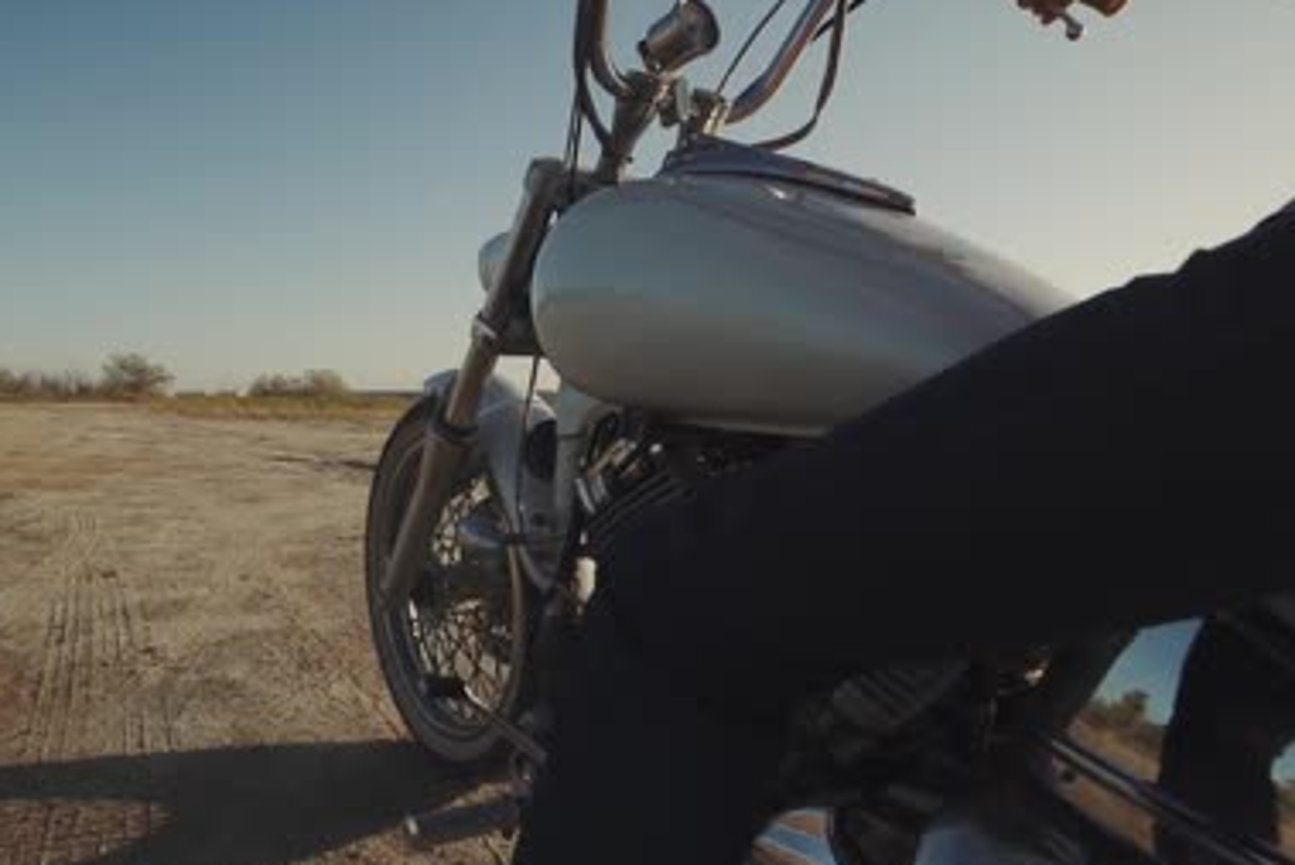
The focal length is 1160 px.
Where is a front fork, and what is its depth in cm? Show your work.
Location: (473, 381)
Endpoints: (391, 603), (555, 162)
Size in the image = √((555 - 391)² + (603 - 162)²) = 471 px
Real size ≈ 72.3 cm
Depth = focal length × real size / size in the image = 1160 × 72.3 / 471 = 178.1 cm
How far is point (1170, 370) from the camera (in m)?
0.698
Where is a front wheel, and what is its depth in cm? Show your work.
Location: (445, 606)
Endpoints: (415, 405), (473, 764)
Size in the image = √((473 - 415)² + (764 - 405)²) = 364 px
Real size ≈ 60.0 cm
Depth = focal length × real size / size in the image = 1160 × 60.0 / 364 = 191.2 cm
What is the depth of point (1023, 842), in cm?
87.5
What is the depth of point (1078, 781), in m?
0.856
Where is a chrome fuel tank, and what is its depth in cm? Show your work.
Location: (763, 302)
Endpoints: (531, 295), (1064, 302)
Size in the image = √((1064 - 531)² + (302 - 295)²) = 533 px
Real size ≈ 46.5 cm
Depth = focal length × real size / size in the image = 1160 × 46.5 / 533 = 101.2 cm
